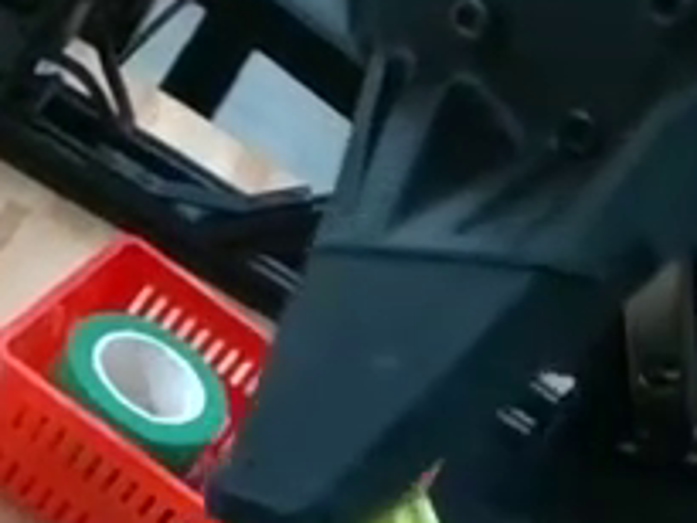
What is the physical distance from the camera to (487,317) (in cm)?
12.2

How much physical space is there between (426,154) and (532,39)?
19mm

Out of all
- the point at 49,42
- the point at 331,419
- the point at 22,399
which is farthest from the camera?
the point at 49,42

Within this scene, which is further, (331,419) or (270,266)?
(270,266)

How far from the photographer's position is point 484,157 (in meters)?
0.145

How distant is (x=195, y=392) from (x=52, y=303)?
0.194 ft

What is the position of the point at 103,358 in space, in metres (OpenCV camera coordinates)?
(-0.087, 0.034, 0.382)

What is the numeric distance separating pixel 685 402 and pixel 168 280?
0.293m

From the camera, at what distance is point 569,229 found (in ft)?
0.428

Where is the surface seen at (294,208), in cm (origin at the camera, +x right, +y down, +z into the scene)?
(-2.9, -2.6, 56.3)

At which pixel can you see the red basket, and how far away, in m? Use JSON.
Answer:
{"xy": [90, 460], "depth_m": 0.358}

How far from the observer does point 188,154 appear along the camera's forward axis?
2.110 feet

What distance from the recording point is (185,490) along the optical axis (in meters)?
0.353

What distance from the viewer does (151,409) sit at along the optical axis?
39.0 cm

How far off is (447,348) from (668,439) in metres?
0.061

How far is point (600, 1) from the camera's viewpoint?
0.454 feet

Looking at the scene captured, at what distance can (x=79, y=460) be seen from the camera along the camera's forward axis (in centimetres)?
35.9
